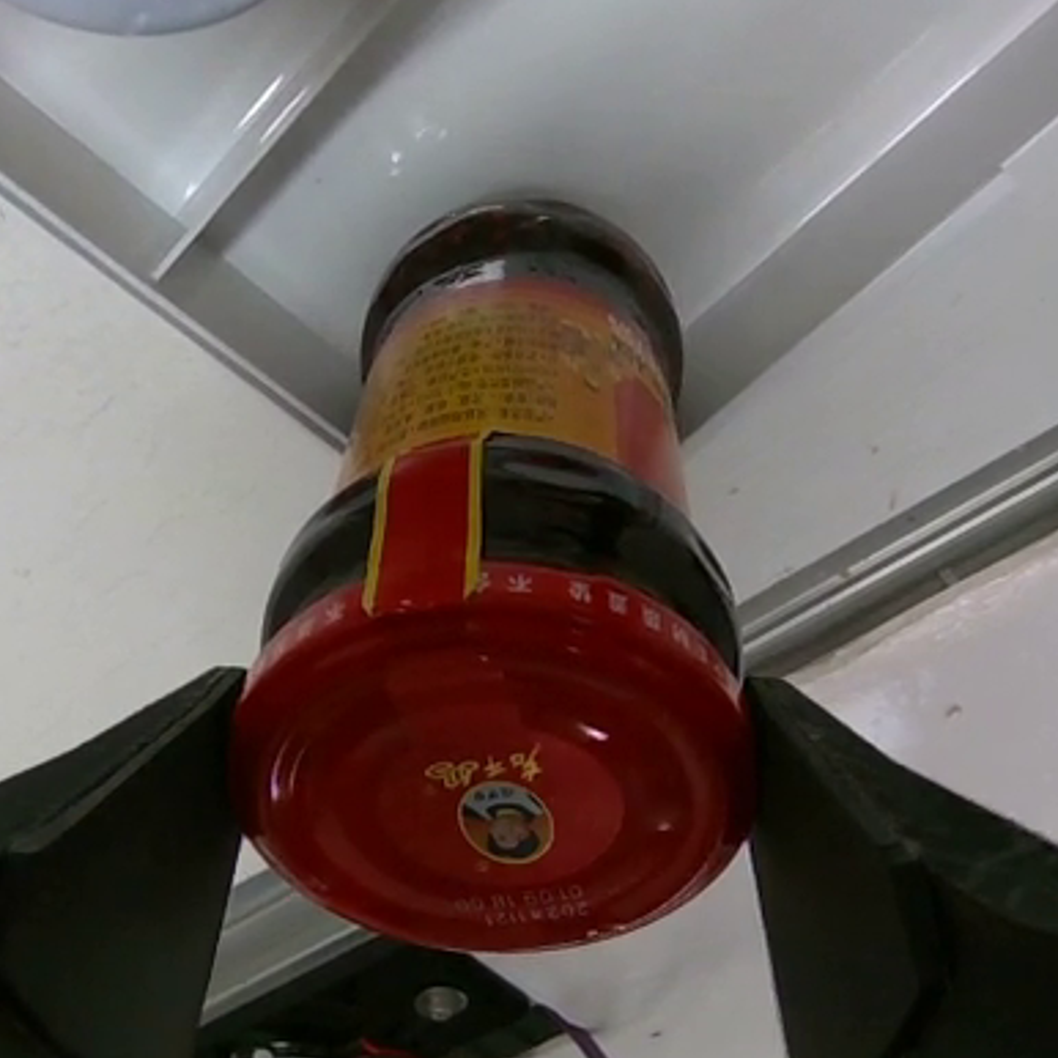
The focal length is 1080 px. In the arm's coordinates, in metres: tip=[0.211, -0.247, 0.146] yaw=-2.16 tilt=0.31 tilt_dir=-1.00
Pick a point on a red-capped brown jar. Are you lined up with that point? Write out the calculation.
Red-capped brown jar: at (491, 760)
Going straight down, the gripper lands at: (494, 698)
Offset right in the image: about -0.002 m
Offset up in the image: about 0.013 m (measured parallel to the ground, though from here the point appears below the landing spot)
Image right, in the arm's axes = (cos(yaw), sin(yaw)) = (cos(-2.16), sin(-2.16)) = (-0.556, -0.831)
Image up, in the arm's axes = (-sin(yaw), cos(yaw)) = (0.831, -0.556)
Move = offset right * image right + offset up * image up = -0.002 * (-0.556, -0.831) + 0.013 * (0.831, -0.556) = (0.012, -0.006) m
Target = tip + move = (0.211, -0.247) + (0.012, -0.006) = (0.223, -0.253) m
Distance to move = sqrt(0.012^2 + (-0.006)^2) = 0.013 m
Lined up (within 0.02 m)? 0.013 < 0.02, so yes
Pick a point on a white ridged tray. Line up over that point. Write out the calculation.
White ridged tray: at (582, 75)
Going straight down, the gripper lands at: (494, 698)
Offset right in the image: about 0.032 m
Offset up in the image: about 0.059 m
Image right, in the arm's axes = (cos(yaw), sin(yaw)) = (cos(-2.16), sin(-2.16)) = (-0.556, -0.831)
Image up, in the arm's axes = (-sin(yaw), cos(yaw)) = (0.831, -0.556)
Move = offset right * image right + offset up * image up = 0.032 * (-0.556, -0.831) + 0.059 * (0.831, -0.556) = (0.031, -0.059) m
Target = tip + move = (0.211, -0.247) + (0.031, -0.059) = (0.242, -0.306) m
Distance to move = sqrt(0.031^2 + (-0.059)^2) = 0.067 m
Lined up before moving (within 0.02 m)? 0.067 >= 0.02, so no
